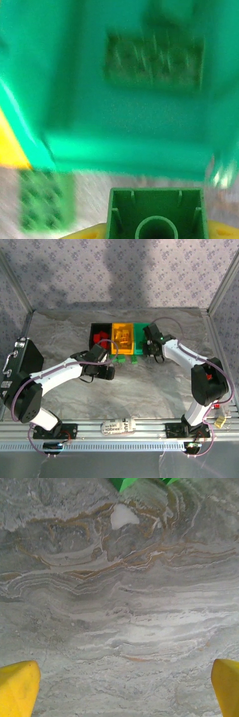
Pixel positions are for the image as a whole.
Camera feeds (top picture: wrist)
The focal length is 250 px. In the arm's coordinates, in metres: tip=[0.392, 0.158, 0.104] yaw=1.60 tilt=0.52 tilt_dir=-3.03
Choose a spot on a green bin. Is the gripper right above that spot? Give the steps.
Green bin: pixel (75, 115)
Spot straight below the gripper: (156, 235)
Gap right in the picture ≈ -0.059 m
Gap up in the picture ≈ 0.061 m
Picture right, in the arm's axes = (cos(yaw), sin(yaw)) = (cos(1.60), sin(1.60)) = (-0.029, 1.000)
Picture up, in the arm's axes = (-sin(yaw), cos(yaw)) = (-1.000, -0.029)
Move = gap right × picture right + gap up × picture up = -0.059 × (-0.029, 1.000) + 0.061 × (-1.000, -0.029) = (-0.059, -0.061) m
Target = tip + move = (0.392, 0.158) + (-0.059, -0.061) = (0.333, 0.097) m
Length of the move = √((-0.059)² + (-0.061)²) = 0.085 m
Lined up (within 0.02 m)? 0.085 ≥ 0.02, so no
